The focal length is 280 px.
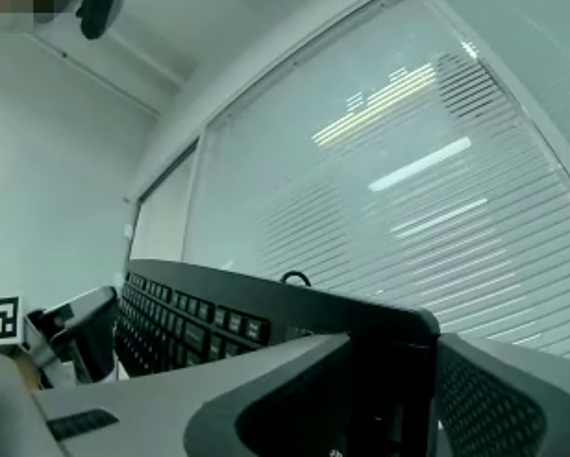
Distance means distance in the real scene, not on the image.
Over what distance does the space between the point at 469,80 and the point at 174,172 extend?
164.5cm

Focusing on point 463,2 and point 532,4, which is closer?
point 532,4

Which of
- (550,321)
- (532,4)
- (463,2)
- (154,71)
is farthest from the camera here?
(154,71)

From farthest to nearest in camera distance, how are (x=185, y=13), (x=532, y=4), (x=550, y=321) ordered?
(x=185, y=13)
(x=532, y=4)
(x=550, y=321)

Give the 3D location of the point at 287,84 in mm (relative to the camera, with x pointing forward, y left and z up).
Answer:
(1123, 19, 600)

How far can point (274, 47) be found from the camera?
1236 mm

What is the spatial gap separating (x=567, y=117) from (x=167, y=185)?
1.89 m

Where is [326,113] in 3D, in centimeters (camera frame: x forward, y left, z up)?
(84.5, -11.5, 36.1)

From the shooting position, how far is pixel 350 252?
1.970 ft

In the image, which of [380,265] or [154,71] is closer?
[380,265]

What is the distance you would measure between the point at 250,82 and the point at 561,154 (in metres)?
1.28

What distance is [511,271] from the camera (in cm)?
34.0

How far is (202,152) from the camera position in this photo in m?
1.42

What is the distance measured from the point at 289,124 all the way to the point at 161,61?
192.1cm

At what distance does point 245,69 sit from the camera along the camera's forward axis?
1378 mm

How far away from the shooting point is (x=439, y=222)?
463 millimetres

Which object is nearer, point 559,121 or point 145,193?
point 559,121

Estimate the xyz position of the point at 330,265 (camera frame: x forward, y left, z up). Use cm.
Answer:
(63.2, -9.8, -8.4)

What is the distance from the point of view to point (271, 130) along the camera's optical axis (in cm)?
105.7

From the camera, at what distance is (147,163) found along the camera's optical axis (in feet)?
6.78

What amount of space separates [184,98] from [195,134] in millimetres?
729

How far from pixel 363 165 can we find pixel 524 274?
44.3 centimetres

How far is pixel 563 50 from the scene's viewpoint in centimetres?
31.2
